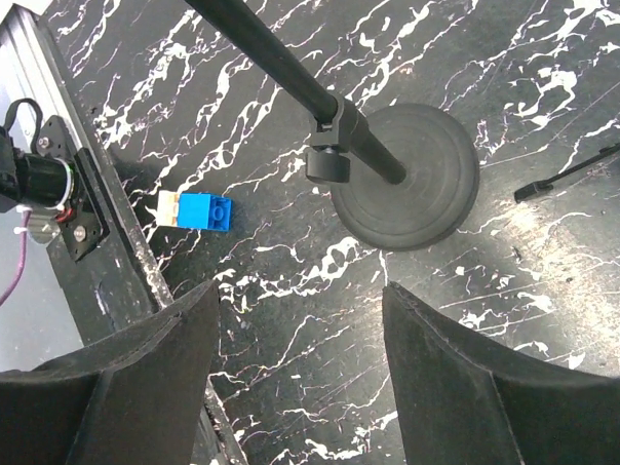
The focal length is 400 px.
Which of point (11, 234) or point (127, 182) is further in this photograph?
point (11, 234)

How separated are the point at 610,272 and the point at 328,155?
8.10 inches

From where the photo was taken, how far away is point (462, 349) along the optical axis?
8.4 cm

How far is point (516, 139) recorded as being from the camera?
287 millimetres

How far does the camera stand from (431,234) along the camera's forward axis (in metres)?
0.302

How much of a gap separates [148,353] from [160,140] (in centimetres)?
40.8

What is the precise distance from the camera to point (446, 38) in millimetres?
314

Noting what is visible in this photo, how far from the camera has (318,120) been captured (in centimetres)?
18.8

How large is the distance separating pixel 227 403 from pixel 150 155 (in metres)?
0.280

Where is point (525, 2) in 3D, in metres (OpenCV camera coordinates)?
(0.155, -0.165, 0.291)

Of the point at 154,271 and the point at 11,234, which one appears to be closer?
the point at 154,271

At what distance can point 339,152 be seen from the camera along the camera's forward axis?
7.67 inches

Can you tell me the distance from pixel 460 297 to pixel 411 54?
19.5 cm

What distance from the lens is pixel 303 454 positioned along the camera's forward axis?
344 millimetres

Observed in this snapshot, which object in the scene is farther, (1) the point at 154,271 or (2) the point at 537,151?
(1) the point at 154,271

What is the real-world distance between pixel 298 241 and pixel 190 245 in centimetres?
12.7

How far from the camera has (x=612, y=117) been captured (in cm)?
26.3

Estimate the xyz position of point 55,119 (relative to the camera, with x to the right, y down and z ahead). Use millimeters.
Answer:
(-340, -151, 530)

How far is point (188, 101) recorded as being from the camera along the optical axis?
43.0cm

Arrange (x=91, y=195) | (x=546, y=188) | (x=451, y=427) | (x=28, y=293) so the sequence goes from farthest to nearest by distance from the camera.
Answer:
(x=28, y=293) → (x=91, y=195) → (x=546, y=188) → (x=451, y=427)

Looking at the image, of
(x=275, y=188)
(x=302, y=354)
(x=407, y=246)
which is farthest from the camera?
(x=275, y=188)

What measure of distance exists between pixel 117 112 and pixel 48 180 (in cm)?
11.4

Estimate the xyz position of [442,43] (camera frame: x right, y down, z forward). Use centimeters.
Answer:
(10.3, -14.7, 31.5)
